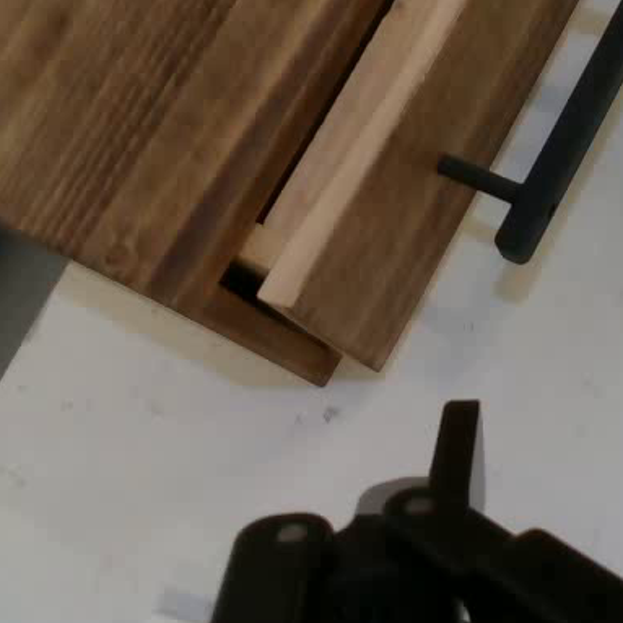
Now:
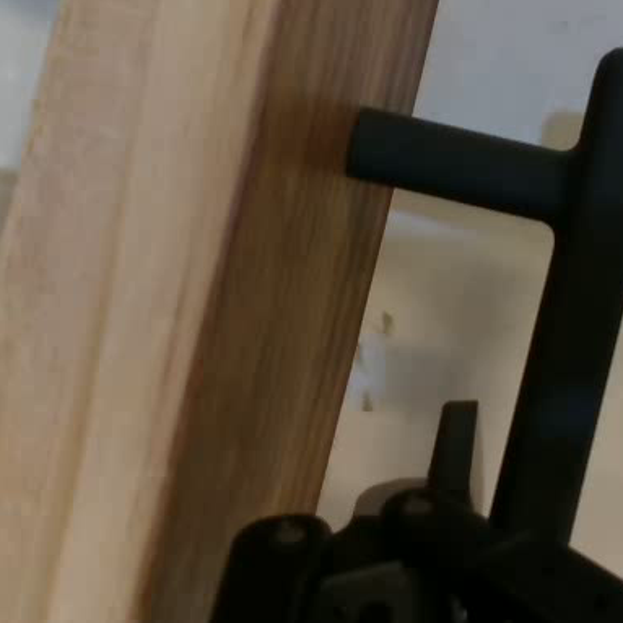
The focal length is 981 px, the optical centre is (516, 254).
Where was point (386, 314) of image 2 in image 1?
out of view
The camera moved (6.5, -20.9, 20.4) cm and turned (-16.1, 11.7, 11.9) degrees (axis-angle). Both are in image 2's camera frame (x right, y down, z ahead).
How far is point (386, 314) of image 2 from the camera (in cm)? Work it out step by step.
In image 1: out of view, so can't triangulate
Depth ≈ 24.9 cm
